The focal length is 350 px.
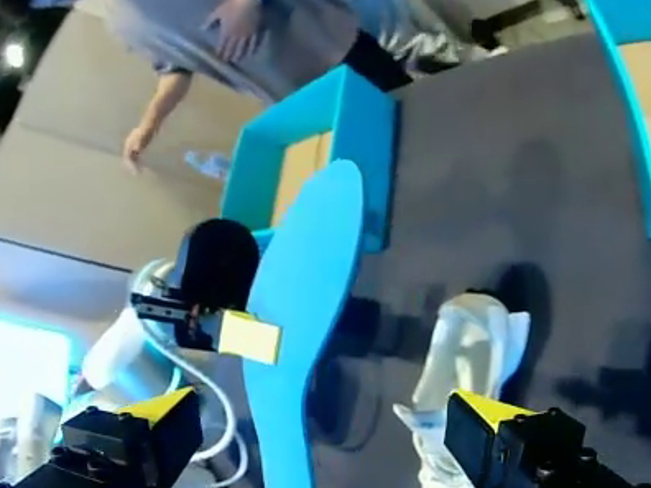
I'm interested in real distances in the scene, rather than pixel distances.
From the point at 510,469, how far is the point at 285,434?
5.69 inches

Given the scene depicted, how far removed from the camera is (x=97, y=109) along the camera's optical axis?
1.594 meters

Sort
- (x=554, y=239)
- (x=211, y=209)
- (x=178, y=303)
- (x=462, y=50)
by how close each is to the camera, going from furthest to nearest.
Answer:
(x=211, y=209) → (x=462, y=50) → (x=554, y=239) → (x=178, y=303)

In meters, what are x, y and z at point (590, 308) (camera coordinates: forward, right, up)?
(0.304, 0.302, -0.066)

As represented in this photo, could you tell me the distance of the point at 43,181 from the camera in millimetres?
1358

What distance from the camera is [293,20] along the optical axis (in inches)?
30.13

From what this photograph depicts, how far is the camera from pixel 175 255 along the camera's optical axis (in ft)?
5.885

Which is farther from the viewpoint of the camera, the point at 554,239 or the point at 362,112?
the point at 362,112

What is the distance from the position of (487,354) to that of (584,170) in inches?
10.46

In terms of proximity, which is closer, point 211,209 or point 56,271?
point 56,271

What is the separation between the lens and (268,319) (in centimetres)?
20.1

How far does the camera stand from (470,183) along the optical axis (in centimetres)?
47.2

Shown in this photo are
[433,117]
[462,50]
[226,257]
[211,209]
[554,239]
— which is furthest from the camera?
[211,209]

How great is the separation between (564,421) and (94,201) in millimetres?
1984

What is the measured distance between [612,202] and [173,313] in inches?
18.66

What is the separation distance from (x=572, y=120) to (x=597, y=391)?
34.6 centimetres

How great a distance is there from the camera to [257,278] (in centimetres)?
23.1

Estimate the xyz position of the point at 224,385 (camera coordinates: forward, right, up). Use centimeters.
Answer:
(85.7, -27.6, -38.1)

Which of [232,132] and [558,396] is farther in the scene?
[232,132]

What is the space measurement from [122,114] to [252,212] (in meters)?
1.514

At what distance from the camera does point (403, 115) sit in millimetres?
611

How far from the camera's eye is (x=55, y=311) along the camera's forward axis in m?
1.429

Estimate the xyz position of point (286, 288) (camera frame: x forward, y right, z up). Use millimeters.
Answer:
(199, -22, -26)
